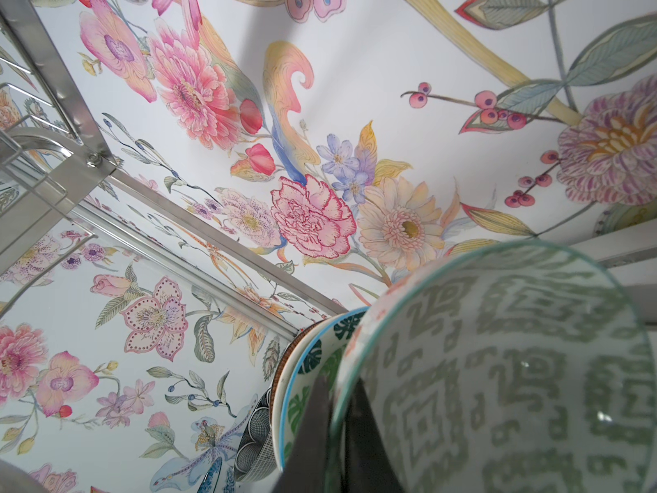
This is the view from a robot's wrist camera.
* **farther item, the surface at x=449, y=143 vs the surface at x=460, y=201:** The surface at x=460, y=201.
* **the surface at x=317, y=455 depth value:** 6 cm.
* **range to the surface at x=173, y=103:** 32 cm.
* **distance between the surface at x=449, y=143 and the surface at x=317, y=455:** 23 cm.
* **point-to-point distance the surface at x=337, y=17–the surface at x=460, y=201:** 18 cm.
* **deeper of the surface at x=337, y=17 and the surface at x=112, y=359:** The surface at x=112, y=359.
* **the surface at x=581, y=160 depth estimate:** 19 cm.
